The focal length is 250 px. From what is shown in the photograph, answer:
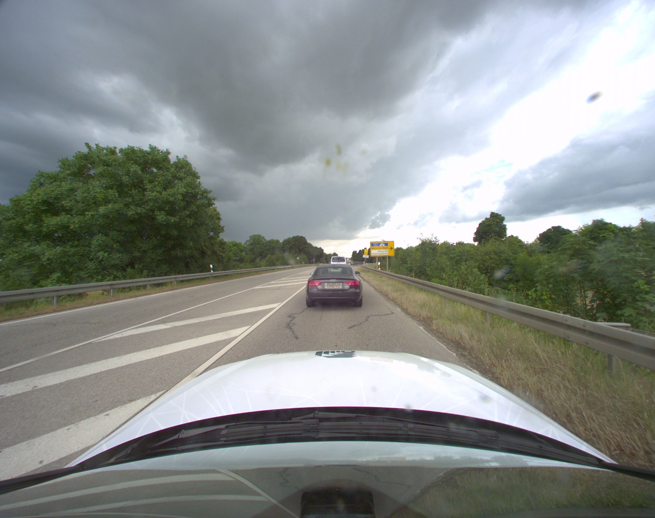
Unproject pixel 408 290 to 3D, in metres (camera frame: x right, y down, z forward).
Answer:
(3.19, 1.36, 10.27)

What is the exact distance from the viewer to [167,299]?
391 inches

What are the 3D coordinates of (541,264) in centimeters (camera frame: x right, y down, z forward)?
(507, 16, 593)

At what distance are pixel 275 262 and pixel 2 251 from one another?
101 ft

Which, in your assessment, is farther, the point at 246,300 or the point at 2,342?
the point at 246,300

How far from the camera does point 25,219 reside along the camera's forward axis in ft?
44.9

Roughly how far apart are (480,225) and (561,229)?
45.6 m

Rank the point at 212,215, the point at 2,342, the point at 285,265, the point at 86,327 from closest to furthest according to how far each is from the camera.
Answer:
the point at 2,342 → the point at 86,327 → the point at 212,215 → the point at 285,265

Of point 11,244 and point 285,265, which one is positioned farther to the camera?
point 285,265

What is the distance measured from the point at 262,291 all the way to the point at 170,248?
11.4 m

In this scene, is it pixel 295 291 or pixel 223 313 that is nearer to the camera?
pixel 223 313

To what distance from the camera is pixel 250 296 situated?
10.3m

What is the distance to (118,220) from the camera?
13.8 metres

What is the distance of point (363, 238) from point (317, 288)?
60.4ft

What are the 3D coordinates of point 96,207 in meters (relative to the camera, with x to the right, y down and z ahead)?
(-13.38, -2.83, 13.94)

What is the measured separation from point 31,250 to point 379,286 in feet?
57.6

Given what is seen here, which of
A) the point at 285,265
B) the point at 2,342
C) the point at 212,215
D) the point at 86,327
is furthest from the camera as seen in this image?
the point at 285,265

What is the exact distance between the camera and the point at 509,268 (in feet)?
65.9

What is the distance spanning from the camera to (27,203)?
43.4ft

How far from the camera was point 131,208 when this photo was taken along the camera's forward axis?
13.9 meters

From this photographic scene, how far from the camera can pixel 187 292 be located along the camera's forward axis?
12345mm

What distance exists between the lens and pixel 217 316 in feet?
22.5

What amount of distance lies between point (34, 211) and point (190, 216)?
737 centimetres
